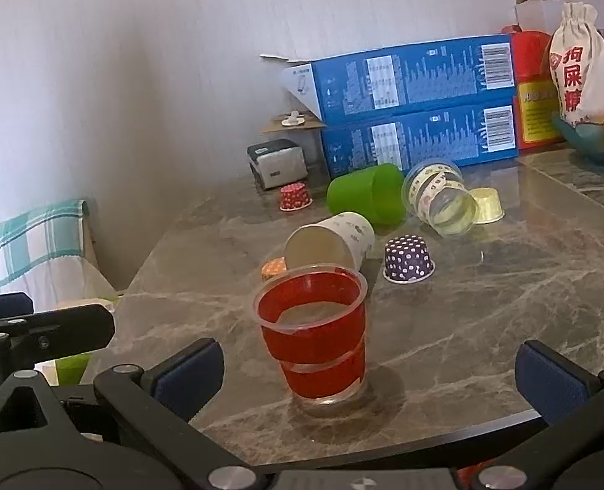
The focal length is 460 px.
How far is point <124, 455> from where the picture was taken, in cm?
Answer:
The camera is 6.1 cm from point <124, 455>.
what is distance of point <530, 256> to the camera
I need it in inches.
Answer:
Close to 15.5 in.
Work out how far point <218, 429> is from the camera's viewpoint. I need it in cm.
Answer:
Roughly 29.6 cm.
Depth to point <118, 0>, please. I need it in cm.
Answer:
The camera is 82.0 cm from point <118, 0>.
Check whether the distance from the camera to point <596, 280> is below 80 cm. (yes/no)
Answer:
yes
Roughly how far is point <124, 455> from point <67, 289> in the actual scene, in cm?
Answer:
I'd say 96.2 cm.
